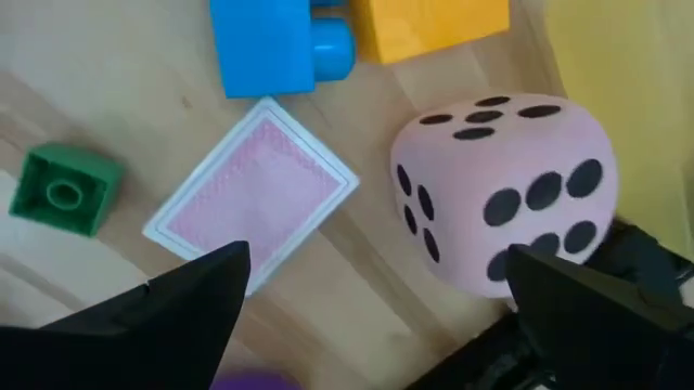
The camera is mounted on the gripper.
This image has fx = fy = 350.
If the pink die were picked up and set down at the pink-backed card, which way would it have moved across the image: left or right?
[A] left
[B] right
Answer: [A]
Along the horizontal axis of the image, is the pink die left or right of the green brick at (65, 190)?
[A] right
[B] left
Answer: [A]
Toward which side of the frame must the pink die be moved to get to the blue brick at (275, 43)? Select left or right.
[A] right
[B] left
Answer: [B]
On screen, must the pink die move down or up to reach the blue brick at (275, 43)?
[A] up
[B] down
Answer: [A]
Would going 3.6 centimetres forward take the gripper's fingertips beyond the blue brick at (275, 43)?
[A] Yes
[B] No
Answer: [B]
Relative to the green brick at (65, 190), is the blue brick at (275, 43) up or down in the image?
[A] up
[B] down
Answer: [A]
